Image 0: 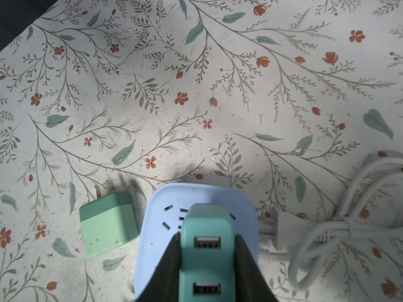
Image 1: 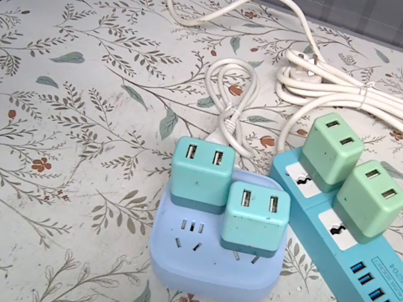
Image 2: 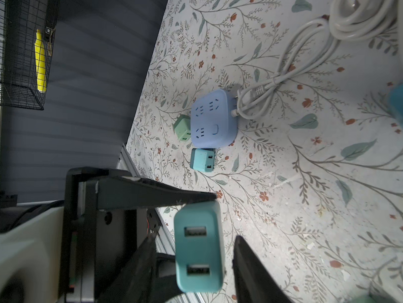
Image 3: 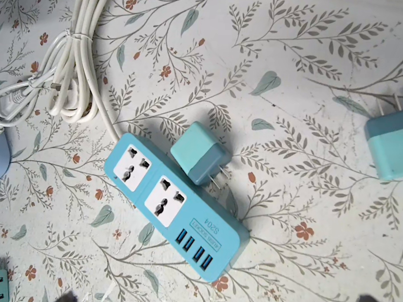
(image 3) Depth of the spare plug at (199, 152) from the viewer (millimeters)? 272 millimeters
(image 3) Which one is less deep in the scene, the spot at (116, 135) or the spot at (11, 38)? the spot at (116, 135)
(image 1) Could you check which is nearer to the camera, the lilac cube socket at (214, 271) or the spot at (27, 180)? the lilac cube socket at (214, 271)
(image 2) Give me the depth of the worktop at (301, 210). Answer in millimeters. 229 millimeters
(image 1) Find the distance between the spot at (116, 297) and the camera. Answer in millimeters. 263 millimeters
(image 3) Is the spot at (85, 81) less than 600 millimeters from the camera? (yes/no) yes
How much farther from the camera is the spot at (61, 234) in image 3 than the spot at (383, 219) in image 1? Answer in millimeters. 122 millimeters
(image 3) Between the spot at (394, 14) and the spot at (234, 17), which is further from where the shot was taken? the spot at (234, 17)
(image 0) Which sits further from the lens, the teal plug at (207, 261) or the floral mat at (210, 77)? the floral mat
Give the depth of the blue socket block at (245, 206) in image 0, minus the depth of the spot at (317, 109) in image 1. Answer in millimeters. -267 millimeters
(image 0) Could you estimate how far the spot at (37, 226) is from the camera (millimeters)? 200 millimeters
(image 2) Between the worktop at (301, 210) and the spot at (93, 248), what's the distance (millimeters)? 234 millimeters
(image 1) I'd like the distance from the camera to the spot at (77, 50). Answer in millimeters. 434 millimeters
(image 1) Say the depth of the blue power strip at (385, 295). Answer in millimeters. 239 millimeters
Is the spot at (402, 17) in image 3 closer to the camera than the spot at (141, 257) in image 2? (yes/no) no
